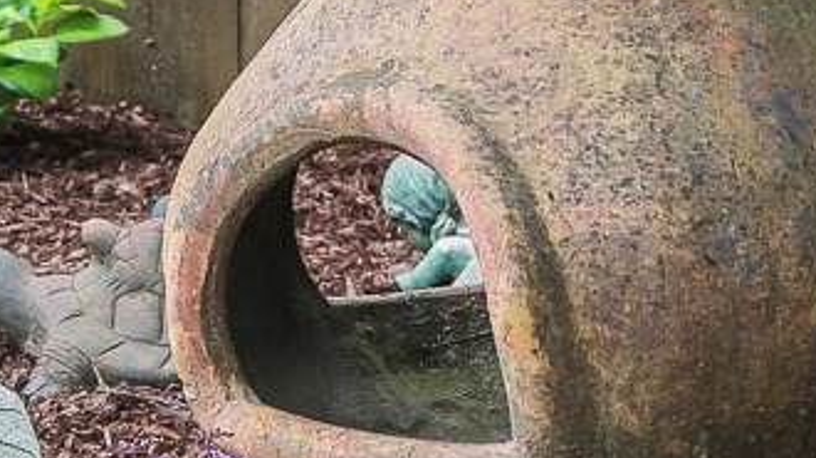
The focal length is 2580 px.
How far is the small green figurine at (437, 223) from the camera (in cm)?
421.1
